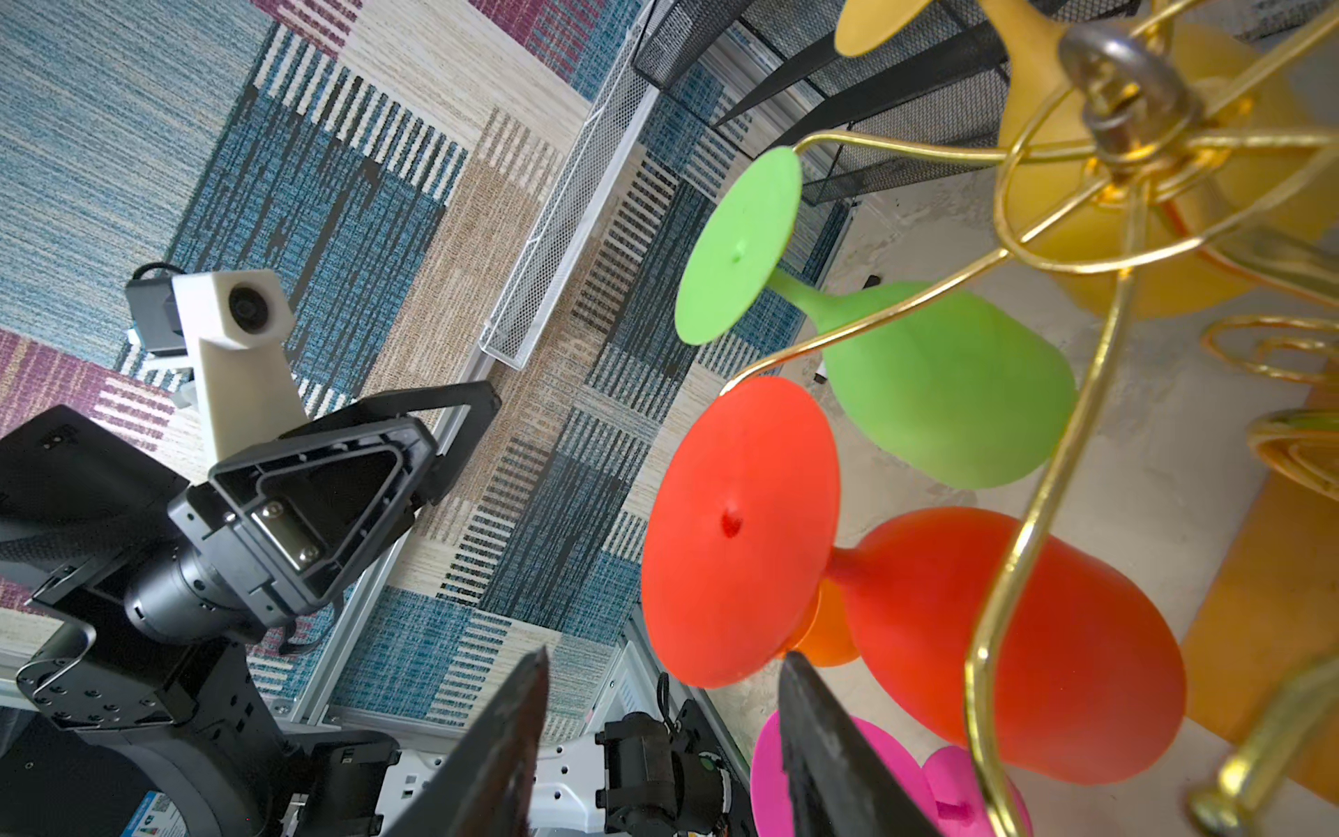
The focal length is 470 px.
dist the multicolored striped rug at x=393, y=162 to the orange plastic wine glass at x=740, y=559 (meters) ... 0.648
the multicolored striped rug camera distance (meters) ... 0.566
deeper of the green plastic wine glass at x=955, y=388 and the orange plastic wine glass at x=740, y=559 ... green plastic wine glass
